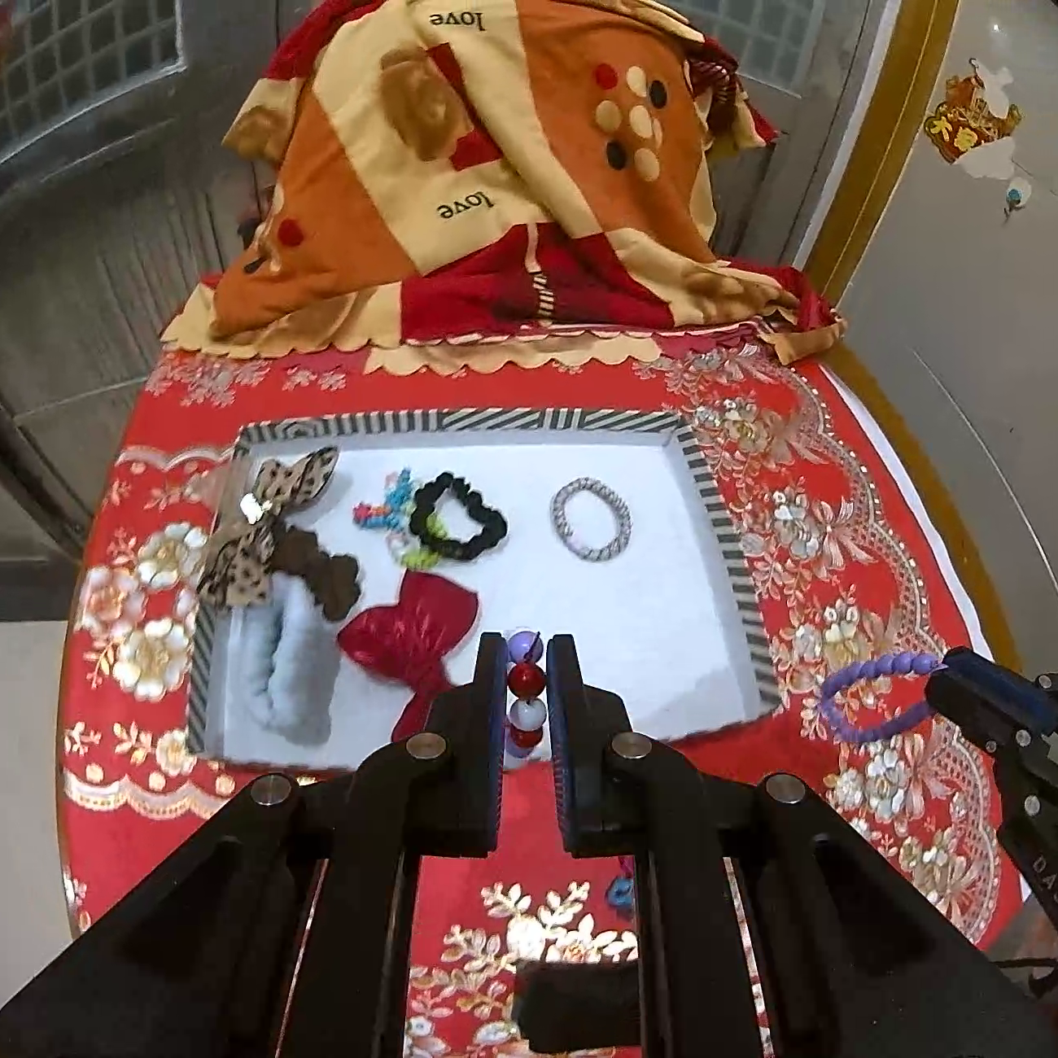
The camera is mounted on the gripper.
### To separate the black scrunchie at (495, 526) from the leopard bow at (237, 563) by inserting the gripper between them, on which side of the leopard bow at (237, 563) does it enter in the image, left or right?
right

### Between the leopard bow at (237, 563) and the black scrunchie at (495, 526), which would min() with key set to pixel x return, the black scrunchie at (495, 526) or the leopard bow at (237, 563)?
the leopard bow

